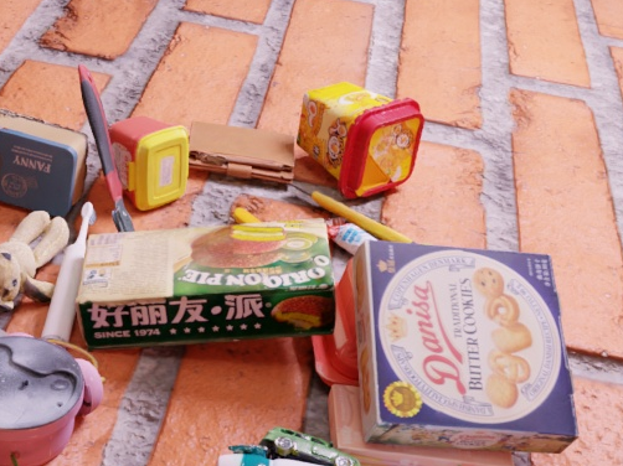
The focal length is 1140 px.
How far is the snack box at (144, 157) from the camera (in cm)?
128.7
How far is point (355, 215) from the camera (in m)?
1.288
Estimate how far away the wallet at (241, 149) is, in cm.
138.5
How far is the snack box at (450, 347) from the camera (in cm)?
101.0
